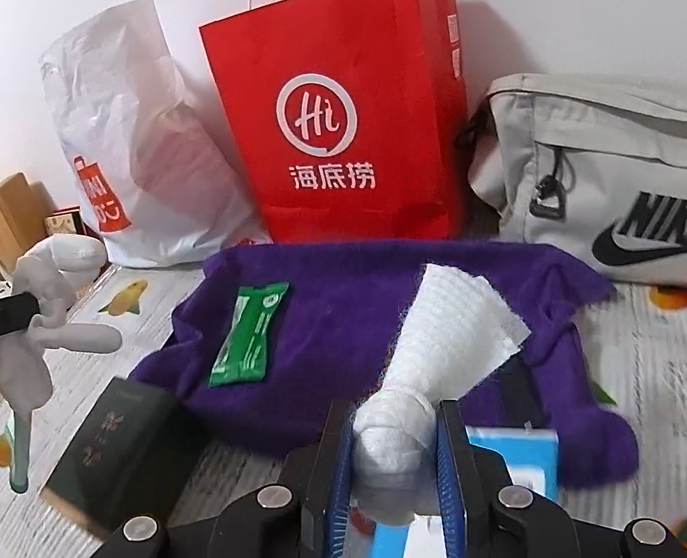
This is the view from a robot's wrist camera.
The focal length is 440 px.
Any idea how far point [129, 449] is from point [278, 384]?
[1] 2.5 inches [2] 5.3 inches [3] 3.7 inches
2

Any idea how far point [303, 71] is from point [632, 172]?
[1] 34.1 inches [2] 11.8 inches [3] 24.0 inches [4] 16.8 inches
2

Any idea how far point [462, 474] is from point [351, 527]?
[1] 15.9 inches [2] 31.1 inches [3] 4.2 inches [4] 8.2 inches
4

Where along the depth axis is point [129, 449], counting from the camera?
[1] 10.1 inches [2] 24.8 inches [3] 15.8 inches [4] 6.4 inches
1

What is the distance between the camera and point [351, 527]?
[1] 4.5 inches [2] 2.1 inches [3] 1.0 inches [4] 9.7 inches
4

